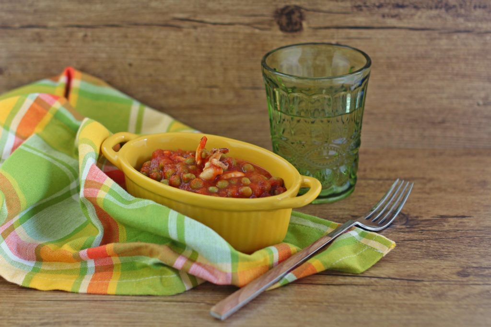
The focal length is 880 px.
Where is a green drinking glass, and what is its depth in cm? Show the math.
Pixel: (319, 110)
Opposite edges: (308, 43), (332, 200)
Size in pixels = √((332 − 308)² + (200 − 43)²) = 159 px
Physical size ≈ 12.4 cm
Depth = focal length × physical size ÷ size in pixels = 880 × 12.4 ÷ 159 = 68.6 cm
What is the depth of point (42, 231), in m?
0.619
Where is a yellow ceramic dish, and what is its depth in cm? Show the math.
Pixel: (216, 210)
Opposite edges: (101, 148), (290, 213)
Size in pixels = √((290 − 101)² + (213 − 148)²) = 200 px
Physical size ≈ 13.5 cm
Depth = focal length × physical size ÷ size in pixels = 880 × 13.5 ÷ 200 = 59.4 cm
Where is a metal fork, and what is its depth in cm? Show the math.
Pixel: (295, 261)
Opposite edges: (212, 315), (413, 184)
Size in pixels = √((413 − 212)² + (315 − 184)²) = 240 px
Physical size ≈ 16.2 cm
Depth = focal length × physical size ÷ size in pixels = 880 × 16.2 ÷ 240 = 59.4 cm
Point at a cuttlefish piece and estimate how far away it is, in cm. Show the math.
Pixel: (214, 164)
Opposite edges: (205, 180), (224, 147)
Size in pixels = √((224 − 205)² + (180 − 147)²) = 38 px
Physical size ≈ 2.6 cm
Depth = focal length × physical size ÷ size in pixels = 880 × 2.6 ÷ 38 = 60.2 cm
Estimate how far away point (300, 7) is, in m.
0.741
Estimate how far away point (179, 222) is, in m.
0.573
